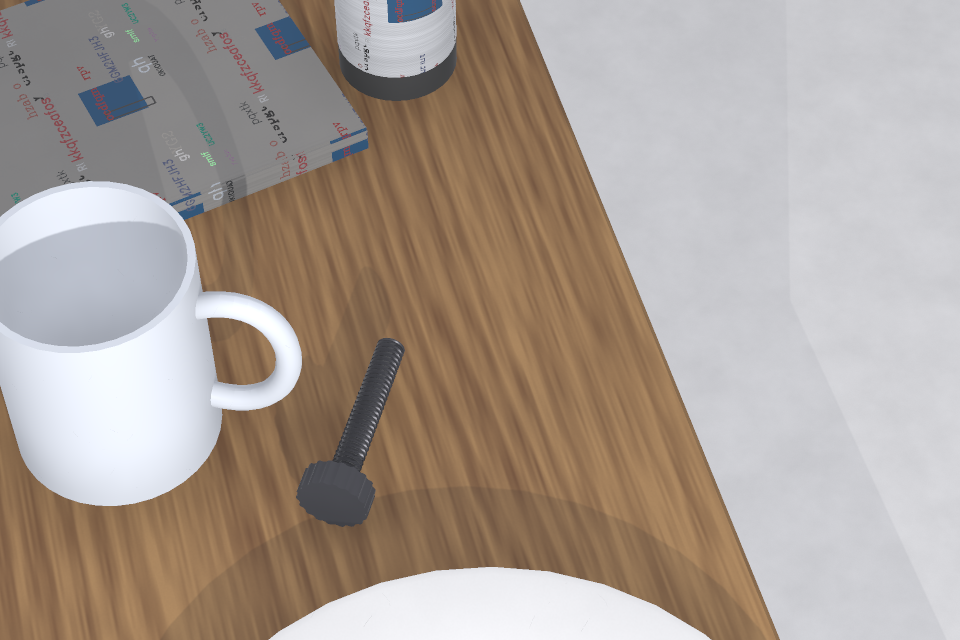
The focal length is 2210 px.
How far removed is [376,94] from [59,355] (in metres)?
0.26

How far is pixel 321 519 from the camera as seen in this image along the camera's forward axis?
0.85 metres

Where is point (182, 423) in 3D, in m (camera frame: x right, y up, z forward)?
(-0.114, -0.040, 0.844)

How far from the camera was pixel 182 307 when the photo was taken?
31.62 inches

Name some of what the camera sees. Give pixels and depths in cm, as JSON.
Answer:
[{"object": "mug", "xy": [132, 384], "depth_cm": 80.7}]

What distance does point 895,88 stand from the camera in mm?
2259

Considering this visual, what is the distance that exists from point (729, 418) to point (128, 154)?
112.0 centimetres

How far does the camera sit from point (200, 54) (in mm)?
999

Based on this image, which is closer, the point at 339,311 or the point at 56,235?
the point at 56,235

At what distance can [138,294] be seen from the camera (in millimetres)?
883

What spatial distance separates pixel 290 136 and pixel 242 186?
1.25 inches

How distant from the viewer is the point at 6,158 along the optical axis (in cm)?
96.0

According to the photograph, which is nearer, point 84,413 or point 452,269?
point 84,413

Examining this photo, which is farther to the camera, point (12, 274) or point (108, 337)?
point (108, 337)

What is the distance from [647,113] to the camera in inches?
88.18

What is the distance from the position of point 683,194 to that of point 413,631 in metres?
1.40

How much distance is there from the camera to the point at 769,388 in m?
2.02

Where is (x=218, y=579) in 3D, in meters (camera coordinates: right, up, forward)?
(-0.100, -0.099, 0.841)
